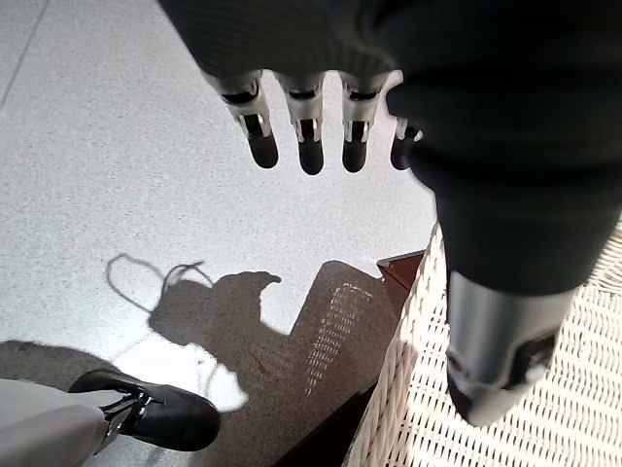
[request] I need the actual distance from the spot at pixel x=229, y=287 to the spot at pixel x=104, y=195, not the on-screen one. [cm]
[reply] approximately 25.0 centimetres
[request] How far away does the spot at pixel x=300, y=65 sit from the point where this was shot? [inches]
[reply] approximately 3.0 inches
